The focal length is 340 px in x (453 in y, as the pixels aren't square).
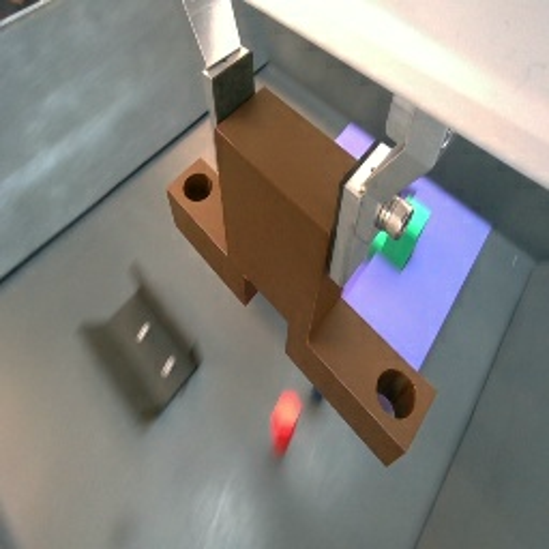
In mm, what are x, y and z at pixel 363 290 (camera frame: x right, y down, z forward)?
(114, 15, 402)

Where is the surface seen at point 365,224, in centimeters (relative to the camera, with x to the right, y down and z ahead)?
(3.2, -1.2, 11.1)

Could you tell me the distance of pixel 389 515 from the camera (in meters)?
0.35

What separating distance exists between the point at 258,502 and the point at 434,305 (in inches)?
10.35

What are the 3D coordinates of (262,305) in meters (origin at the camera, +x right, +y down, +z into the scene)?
(-0.008, 0.032, 0.454)

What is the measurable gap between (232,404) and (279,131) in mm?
309

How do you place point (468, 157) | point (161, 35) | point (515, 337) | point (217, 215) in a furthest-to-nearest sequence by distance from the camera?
point (161, 35) → point (468, 157) → point (515, 337) → point (217, 215)

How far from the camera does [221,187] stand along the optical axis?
0.16 m

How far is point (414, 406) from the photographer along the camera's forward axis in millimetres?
166

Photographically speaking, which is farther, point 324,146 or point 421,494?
point 421,494

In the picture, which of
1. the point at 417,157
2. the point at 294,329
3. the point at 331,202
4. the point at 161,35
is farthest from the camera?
the point at 161,35

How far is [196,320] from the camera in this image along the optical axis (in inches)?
17.47

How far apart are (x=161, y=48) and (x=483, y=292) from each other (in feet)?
1.87

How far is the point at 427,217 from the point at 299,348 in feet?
0.86

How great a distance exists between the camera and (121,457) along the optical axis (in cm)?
37.4

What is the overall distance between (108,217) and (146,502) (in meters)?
0.32

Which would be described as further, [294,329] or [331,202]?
[294,329]

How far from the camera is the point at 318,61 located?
597 mm

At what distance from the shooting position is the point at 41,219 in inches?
18.90

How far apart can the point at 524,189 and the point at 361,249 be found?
0.48m

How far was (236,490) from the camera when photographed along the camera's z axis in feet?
1.19

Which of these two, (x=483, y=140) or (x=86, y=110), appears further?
(x=86, y=110)

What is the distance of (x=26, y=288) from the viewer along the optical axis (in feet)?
1.51
